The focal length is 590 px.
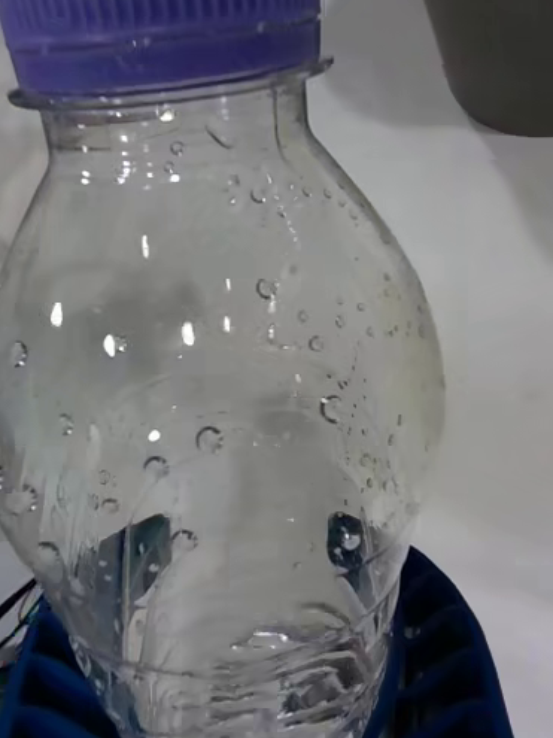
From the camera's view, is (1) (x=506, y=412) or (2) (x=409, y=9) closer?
(1) (x=506, y=412)

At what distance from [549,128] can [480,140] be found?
45mm

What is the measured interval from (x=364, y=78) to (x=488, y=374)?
0.878 ft

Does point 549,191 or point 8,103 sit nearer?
point 549,191

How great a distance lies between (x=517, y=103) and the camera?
0.364m

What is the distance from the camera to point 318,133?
0.464 metres

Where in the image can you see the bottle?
[207, 412]

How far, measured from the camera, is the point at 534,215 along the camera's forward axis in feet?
1.236

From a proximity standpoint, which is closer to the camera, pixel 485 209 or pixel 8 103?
pixel 485 209

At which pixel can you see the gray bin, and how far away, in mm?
(522, 6), 293 mm

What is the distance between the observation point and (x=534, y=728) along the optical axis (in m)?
0.284

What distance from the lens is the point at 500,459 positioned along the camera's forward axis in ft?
1.095

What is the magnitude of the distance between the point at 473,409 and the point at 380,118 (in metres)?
0.239

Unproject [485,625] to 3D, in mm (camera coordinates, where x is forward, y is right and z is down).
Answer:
(303, 105, 130)

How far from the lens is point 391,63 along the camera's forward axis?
46.0 cm

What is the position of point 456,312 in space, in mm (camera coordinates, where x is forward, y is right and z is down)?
(373, 113, -36)

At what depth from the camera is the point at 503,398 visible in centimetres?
34.5

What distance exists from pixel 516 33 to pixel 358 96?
0.166 meters

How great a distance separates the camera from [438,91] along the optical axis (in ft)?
1.428
